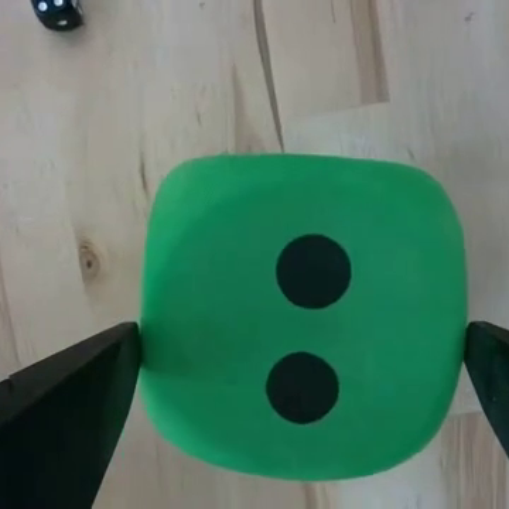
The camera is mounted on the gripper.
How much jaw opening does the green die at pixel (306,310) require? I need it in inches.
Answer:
2.9 in
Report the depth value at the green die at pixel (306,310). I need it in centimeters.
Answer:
10.2 cm
